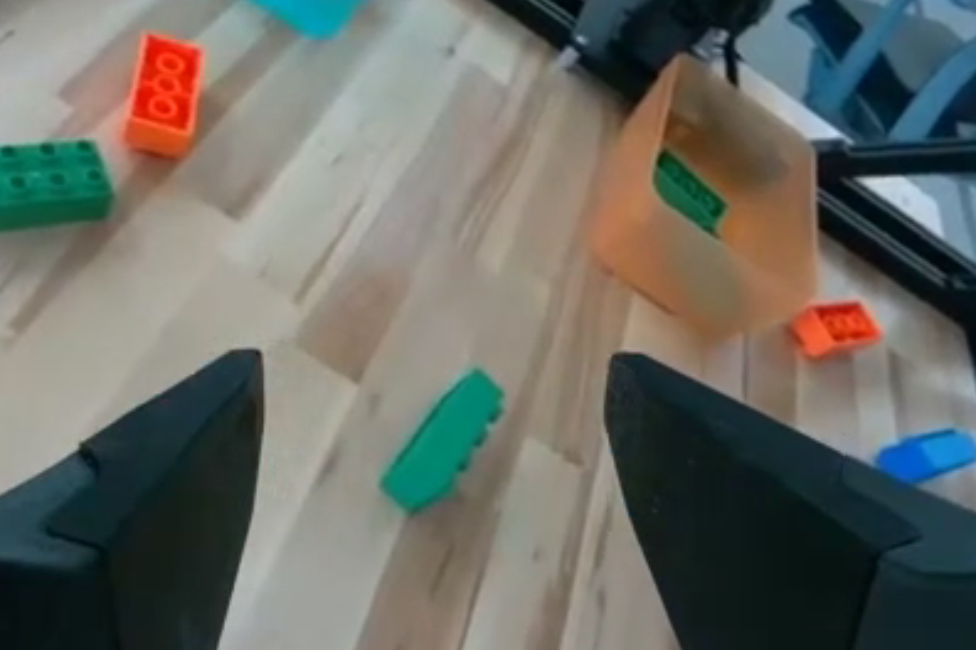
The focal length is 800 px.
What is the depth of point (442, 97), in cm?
54.4
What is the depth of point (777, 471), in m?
0.072
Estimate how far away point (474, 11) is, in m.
0.626
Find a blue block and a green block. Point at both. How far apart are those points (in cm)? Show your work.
Blue block: at (932, 454), depth: about 50.8 cm
Green block: at (18, 185), depth: about 34.3 cm
Gap in the image plane: about 53.6 cm
Depth gap = 50.8 - 34.3 = 16.5 cm
Distance = sqrt(gap in the image plane^2 + depth gap^2) = sqrt(53.6^2 + 16.5^2) = 56.1 cm
